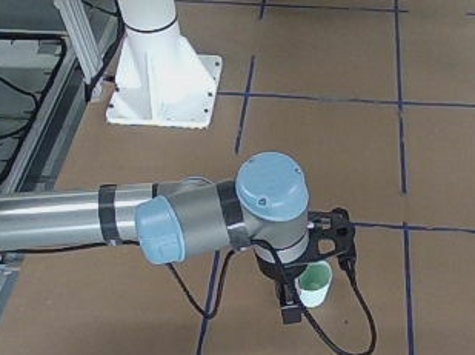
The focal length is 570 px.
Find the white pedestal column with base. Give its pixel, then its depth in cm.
(163, 80), 138.3 cm
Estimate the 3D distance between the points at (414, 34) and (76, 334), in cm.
121.2
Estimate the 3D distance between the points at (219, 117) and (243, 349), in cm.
63.6
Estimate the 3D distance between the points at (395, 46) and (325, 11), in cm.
25.8
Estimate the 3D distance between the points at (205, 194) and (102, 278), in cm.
62.3
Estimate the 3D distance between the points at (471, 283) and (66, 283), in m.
0.823
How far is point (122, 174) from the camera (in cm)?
132.6
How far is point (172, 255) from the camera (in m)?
0.631
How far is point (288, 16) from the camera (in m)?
1.691
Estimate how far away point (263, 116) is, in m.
1.442
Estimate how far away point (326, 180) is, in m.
1.313
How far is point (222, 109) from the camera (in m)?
1.449
